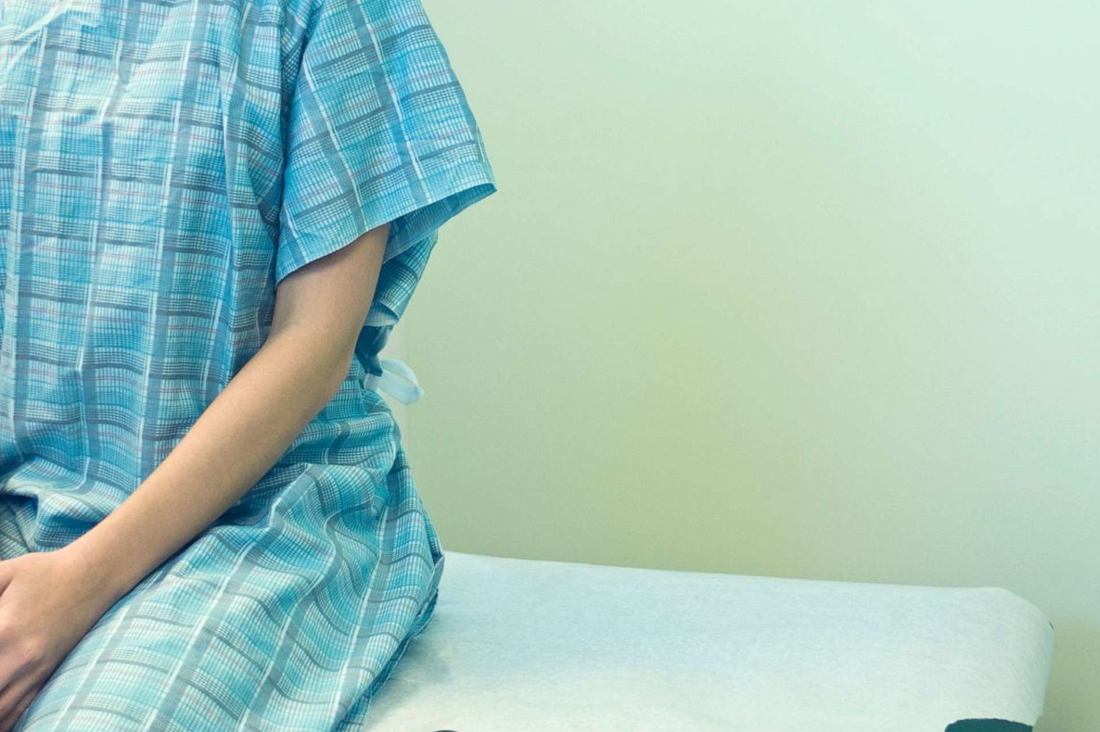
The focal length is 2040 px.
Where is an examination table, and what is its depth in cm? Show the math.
Location: (703, 694)
Edges: (370, 705), (1041, 687)
Size in the image = √((1041 - 370)² + (705 - 687)²) = 671 px
Actual size ≈ 67.0 cm
Distance = focal length × actual size / size in the image = 2040 × 67.0 / 671 = 203.7 cm
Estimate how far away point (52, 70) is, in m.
2.007
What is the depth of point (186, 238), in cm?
198.8
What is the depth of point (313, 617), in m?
1.972
